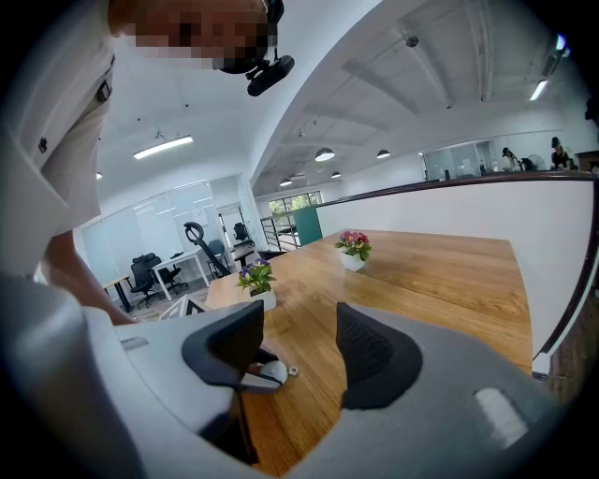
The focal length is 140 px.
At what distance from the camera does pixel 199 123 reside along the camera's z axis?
2.282 m

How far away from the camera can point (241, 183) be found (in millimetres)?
3668

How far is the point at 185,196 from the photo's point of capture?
2.875m

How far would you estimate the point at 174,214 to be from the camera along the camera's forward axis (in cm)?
279.0

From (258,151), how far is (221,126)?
150.3cm

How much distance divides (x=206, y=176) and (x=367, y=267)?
12.749ft

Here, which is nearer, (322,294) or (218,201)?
(322,294)

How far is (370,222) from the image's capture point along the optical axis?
34.45 inches

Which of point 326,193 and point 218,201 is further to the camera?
point 326,193

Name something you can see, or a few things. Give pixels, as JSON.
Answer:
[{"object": "tape measure", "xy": [272, 371]}]

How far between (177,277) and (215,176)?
274.9 centimetres

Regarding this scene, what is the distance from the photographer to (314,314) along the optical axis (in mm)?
327

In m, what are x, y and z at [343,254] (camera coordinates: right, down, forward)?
(0.153, 0.068, 0.479)

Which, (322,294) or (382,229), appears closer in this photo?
(322,294)

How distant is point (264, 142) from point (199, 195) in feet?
7.223

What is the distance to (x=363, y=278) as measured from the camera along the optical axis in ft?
1.376

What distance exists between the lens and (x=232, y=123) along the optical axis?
269.7cm

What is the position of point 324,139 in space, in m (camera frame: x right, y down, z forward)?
(0.833, -3.253, 4.305)
